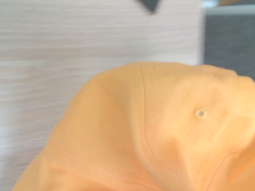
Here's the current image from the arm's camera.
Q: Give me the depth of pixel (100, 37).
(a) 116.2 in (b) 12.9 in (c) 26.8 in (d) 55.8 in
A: (b)
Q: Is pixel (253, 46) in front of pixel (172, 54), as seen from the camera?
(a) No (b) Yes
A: (a)
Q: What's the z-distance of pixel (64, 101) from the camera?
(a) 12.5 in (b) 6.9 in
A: (a)
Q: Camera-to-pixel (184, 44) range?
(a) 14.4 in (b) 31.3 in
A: (a)
